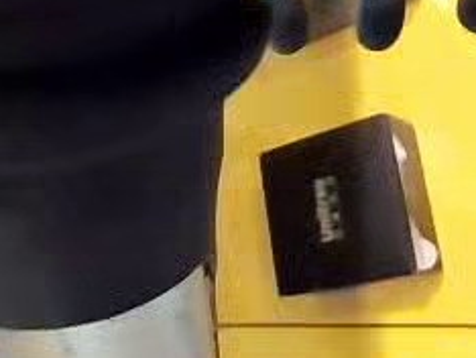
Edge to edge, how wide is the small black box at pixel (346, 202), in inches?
4.4 inches

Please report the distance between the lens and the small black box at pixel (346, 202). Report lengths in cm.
41.7 centimeters

